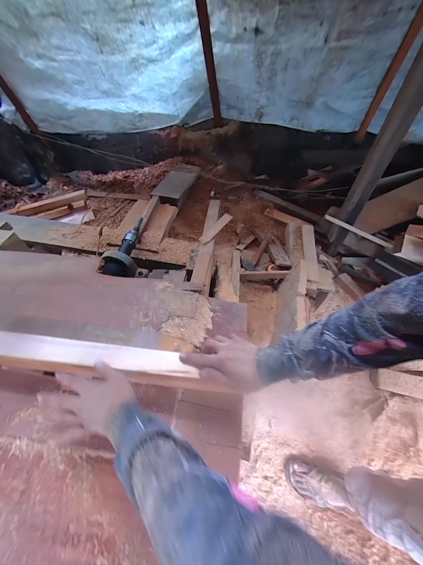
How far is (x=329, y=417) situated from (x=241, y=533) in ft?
3.048

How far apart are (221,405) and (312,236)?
852 millimetres

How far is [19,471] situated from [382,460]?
3.726 feet

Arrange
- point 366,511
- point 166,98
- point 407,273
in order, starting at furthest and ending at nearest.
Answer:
point 166,98, point 407,273, point 366,511

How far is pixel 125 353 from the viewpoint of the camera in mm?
429

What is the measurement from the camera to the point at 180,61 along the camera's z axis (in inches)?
46.67

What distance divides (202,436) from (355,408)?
830 millimetres

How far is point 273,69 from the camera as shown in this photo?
1164mm

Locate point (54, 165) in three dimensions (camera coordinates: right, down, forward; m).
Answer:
(-1.270, -0.949, 1.728)

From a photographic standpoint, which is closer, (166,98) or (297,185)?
(166,98)

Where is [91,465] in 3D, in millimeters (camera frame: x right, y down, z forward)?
(-226, 342, 400)

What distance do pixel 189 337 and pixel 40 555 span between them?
1.355ft

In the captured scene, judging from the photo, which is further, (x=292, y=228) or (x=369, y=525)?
(x=292, y=228)

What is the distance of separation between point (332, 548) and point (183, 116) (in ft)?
7.310

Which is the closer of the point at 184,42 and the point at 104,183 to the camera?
the point at 184,42

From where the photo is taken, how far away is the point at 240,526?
17.9 cm

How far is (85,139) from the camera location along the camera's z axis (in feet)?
5.499

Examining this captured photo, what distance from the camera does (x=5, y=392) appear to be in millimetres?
482

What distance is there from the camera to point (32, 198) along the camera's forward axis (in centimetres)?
159.2

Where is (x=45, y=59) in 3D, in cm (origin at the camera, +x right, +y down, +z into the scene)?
(-94.0, -125.9, 120.7)

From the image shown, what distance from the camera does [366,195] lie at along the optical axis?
105.2 cm

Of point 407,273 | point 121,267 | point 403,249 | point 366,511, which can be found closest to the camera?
point 366,511

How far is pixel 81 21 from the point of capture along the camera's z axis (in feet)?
3.362
